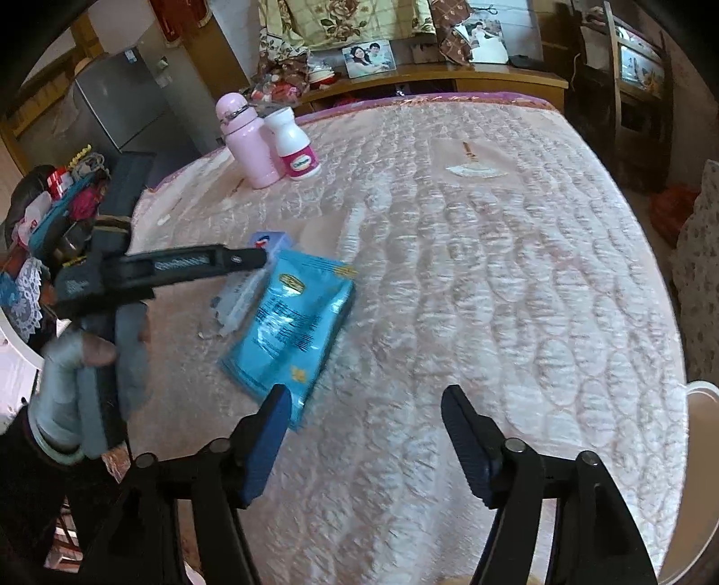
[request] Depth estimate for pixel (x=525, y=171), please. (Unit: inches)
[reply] 9.7 in
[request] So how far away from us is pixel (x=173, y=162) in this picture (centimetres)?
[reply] 134.5 cm
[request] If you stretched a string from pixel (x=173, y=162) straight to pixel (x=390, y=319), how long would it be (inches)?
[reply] 80.7 in
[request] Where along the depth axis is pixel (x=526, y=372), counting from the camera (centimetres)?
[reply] 14.8 cm
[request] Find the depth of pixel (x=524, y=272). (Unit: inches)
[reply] 7.3 in
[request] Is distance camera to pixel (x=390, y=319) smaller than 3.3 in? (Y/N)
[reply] N
